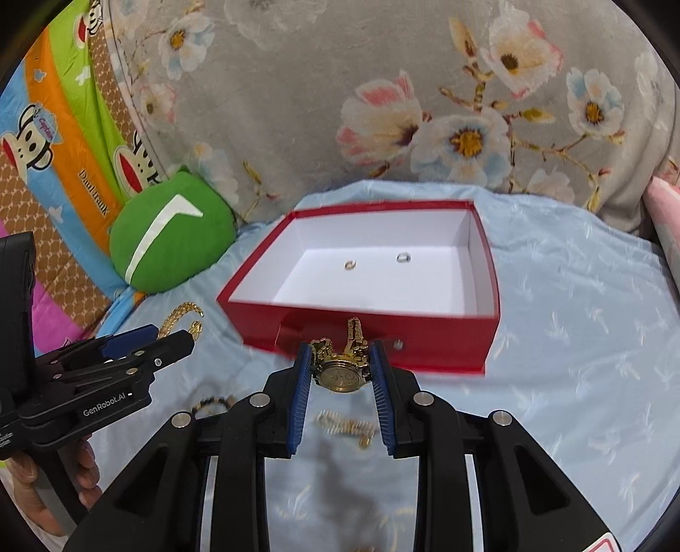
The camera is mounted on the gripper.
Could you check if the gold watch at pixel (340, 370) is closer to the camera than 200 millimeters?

Yes.

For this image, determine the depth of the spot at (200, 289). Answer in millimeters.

517 millimeters.

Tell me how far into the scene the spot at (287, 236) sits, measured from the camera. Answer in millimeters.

469 millimeters.

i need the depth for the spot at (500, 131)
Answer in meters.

0.369 meters.

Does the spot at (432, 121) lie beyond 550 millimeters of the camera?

No.

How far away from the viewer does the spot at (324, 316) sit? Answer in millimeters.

259 millimeters.

